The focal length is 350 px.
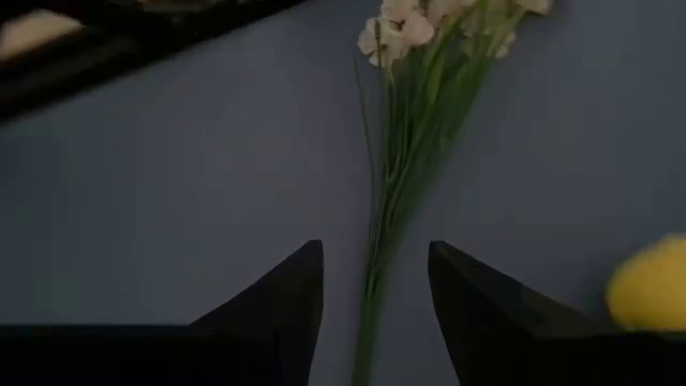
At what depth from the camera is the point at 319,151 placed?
22.5 cm

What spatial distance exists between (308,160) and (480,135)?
0.106 meters

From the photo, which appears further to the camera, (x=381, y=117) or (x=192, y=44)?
(x=192, y=44)

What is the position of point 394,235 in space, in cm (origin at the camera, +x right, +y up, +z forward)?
(2.6, -2.2, 18.8)

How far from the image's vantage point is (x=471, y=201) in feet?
0.616

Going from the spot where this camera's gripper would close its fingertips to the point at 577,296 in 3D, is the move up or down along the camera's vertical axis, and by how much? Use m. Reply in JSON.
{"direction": "down", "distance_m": 0.027}

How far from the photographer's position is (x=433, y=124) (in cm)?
21.1

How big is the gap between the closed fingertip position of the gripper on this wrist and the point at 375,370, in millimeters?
81

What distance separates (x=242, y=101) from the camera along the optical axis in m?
0.263

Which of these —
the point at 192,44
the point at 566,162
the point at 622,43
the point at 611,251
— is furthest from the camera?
the point at 192,44

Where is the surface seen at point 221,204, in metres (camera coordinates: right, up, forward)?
(-0.080, -0.006, 0.224)

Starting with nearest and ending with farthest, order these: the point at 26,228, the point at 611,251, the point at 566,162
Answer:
the point at 611,251
the point at 566,162
the point at 26,228

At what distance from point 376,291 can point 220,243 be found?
0.099 meters

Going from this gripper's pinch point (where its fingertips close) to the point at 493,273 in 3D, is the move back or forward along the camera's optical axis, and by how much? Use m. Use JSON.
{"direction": "back", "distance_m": 0.029}

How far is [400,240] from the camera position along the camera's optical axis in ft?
0.611

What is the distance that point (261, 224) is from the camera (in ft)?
0.690

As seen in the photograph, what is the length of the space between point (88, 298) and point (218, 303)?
0.091 metres

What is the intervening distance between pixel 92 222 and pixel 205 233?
93mm

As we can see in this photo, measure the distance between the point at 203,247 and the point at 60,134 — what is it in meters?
0.197

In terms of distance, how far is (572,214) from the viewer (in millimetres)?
172

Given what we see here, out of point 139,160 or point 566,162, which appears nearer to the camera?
point 566,162

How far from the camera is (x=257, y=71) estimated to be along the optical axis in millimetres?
276

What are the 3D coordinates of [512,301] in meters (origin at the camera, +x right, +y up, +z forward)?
(0.032, -0.020, 0.066)

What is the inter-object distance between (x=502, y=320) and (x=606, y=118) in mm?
184

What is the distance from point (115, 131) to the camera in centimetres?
28.1

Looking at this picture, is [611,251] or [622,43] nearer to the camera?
[611,251]

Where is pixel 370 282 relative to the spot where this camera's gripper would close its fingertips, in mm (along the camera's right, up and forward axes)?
(2, -26, 69)
